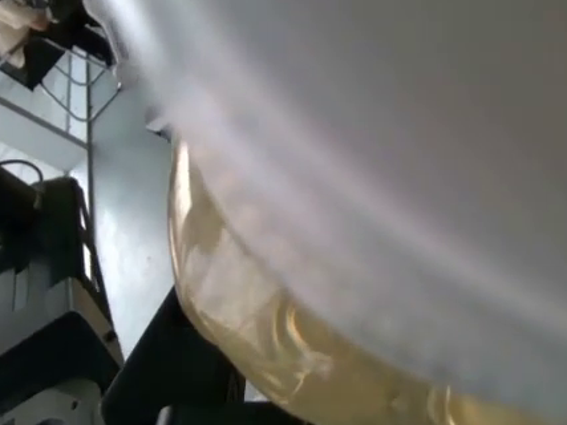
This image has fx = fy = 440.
The spot at pixel <69, 270> is it farther from camera than the spot at pixel <44, 49>? Answer yes or no. -> no
If I'm looking through this camera, how far away is the spot at pixel <29, 69>? (in cm) Just the number. -> 280
The spot at pixel <61, 215> vs the spot at pixel <63, 113>: is the first one nearer the camera? Answer yes or no. -> yes
Guess how far the spot at pixel <47, 105> is from the lens. (in cm) Just the number. -> 301
distance from the spot at pixel <29, 69> to the spot at pixel <63, 113>? (in cm) Just the number. -> 33
how far away is the spot at pixel <59, 148> from the camera in this shot
(in cm) Just the number. -> 282
In the actual world, the spot at pixel <61, 215> is how far from the spot at pixel <59, 148>? (in cm) Just the number. -> 248
